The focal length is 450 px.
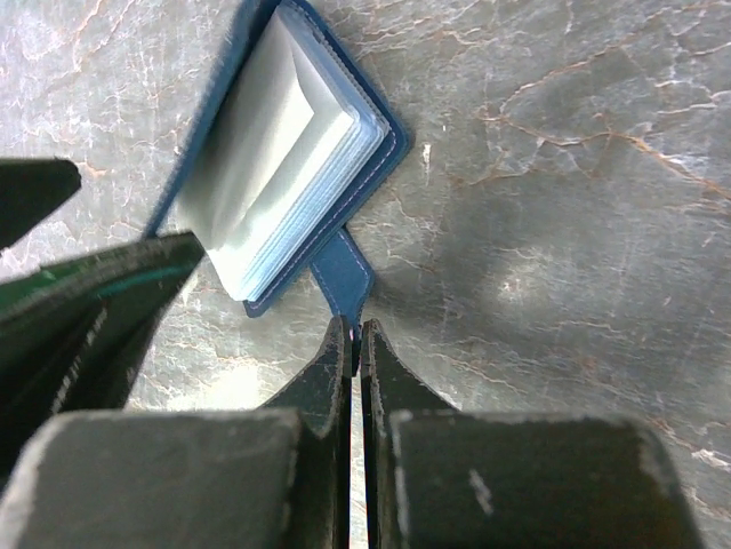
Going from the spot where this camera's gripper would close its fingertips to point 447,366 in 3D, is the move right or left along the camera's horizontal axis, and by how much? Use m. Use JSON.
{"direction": "right", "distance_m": 0.029}

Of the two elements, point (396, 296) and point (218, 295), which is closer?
point (396, 296)

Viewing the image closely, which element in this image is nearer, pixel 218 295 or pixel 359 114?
pixel 359 114

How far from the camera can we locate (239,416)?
0.112 feet

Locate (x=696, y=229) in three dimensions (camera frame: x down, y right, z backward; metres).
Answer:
(-0.011, 0.076, -0.101)

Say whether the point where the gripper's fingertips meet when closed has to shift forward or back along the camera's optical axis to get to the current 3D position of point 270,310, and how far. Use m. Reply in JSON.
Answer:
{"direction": "forward", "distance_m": 0.047}

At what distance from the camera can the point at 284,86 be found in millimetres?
151

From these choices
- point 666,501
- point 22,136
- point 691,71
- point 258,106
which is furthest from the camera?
point 22,136

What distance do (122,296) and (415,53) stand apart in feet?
0.38

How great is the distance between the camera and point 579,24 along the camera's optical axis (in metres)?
0.11

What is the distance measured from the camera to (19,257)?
0.41 meters

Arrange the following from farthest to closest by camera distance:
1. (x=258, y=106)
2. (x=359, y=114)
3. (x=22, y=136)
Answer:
(x=22, y=136)
(x=258, y=106)
(x=359, y=114)

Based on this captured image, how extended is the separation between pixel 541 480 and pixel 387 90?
0.14 meters

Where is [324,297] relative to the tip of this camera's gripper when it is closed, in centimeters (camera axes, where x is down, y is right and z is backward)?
(-0.9, -1.3, -2.6)

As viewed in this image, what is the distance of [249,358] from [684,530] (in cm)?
19.7

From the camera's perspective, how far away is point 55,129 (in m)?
0.33

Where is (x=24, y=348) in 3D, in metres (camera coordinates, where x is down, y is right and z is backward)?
(0.017, -0.081, -0.105)

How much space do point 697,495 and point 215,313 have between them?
0.645 ft

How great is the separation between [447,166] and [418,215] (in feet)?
0.06

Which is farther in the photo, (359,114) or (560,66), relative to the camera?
(359,114)

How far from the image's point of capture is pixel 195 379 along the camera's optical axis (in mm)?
241

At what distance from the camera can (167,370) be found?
0.26 metres

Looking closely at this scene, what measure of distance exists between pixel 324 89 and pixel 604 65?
7.8cm

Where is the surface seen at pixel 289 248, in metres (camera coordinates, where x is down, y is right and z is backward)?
(-0.010, -0.028, -0.171)

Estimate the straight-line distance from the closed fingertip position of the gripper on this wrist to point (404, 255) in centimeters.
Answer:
2.9

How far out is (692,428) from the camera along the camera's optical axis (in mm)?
106

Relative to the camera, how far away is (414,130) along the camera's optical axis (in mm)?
143
